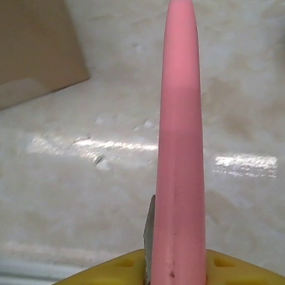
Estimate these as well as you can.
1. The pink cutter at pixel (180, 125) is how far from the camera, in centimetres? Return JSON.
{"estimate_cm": 7.7}
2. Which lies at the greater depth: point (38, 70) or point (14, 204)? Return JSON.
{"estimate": "point (14, 204)"}
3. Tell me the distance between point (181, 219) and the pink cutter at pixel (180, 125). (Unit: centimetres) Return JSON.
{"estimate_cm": 2.5}
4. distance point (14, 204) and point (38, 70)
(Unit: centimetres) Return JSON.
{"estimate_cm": 13.7}
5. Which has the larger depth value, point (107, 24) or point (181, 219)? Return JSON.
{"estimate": "point (107, 24)"}
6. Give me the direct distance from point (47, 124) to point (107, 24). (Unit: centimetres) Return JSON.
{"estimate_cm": 11.3}
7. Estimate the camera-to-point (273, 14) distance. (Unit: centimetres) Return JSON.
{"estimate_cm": 26.8}
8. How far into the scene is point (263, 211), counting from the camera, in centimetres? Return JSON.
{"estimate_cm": 25.8}
